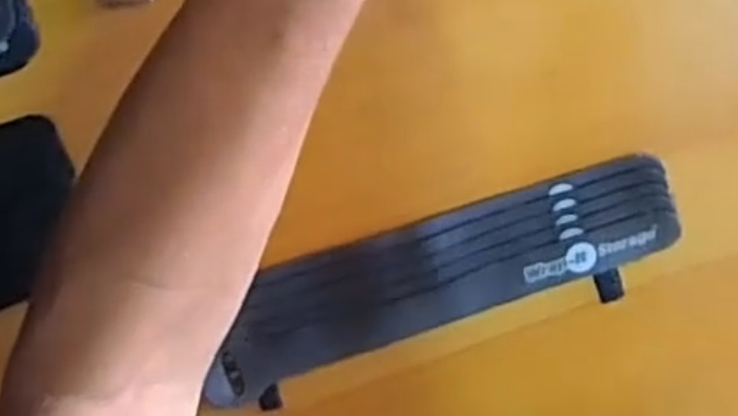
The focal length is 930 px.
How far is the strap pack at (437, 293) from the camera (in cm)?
37.4
